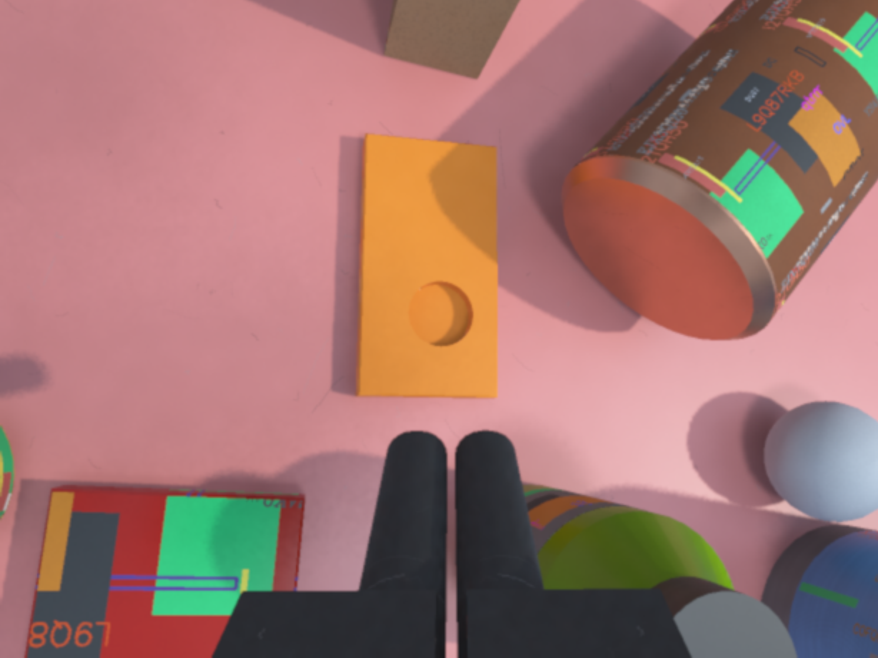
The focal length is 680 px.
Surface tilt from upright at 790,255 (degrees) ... 57 deg
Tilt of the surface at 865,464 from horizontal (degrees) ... 10 deg
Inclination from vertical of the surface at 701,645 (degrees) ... 90 deg
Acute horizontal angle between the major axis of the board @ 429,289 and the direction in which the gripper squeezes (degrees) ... 89 deg
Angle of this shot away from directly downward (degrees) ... 14 deg
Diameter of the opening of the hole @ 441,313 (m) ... 0.021 meters
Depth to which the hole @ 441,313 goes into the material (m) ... 0.006 meters
